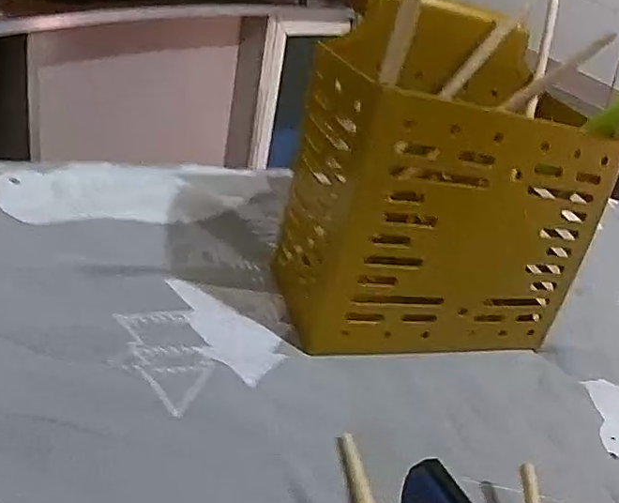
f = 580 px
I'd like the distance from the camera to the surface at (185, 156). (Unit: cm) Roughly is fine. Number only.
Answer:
134
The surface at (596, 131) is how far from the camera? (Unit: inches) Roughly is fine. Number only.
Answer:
11
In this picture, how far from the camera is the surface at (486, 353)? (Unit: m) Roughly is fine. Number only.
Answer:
0.30
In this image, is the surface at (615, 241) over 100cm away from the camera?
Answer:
no
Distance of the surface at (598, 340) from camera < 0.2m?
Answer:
no
